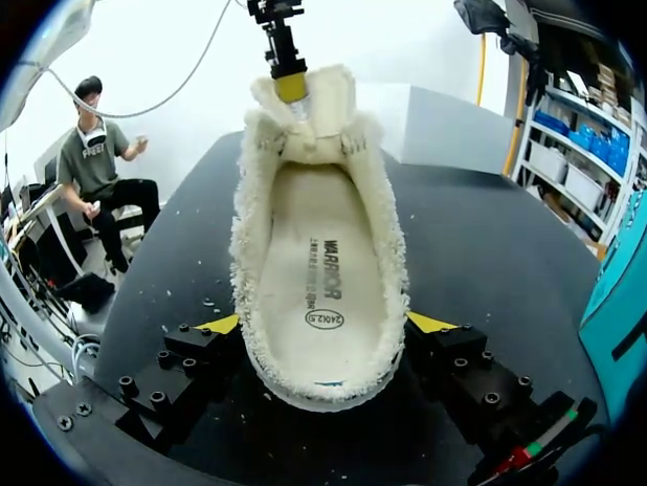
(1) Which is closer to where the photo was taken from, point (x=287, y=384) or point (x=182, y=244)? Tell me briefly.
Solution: The nearer to the camera, of point (x=287, y=384) and point (x=182, y=244), is point (x=287, y=384).
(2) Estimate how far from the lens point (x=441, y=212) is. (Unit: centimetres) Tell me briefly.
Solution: The distance from the camera to point (x=441, y=212) is 22.8cm.
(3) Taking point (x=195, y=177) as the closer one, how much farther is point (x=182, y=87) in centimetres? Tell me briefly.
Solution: Subtracting the depth of point (x=195, y=177) from that of point (x=182, y=87) gives 69.8cm.
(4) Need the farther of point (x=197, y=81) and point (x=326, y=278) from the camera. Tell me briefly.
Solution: Between point (x=197, y=81) and point (x=326, y=278), the more distant from the lens is point (x=197, y=81).
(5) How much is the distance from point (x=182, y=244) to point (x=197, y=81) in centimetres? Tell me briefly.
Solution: A straight line from point (x=182, y=244) to point (x=197, y=81) would be 153.9cm long.
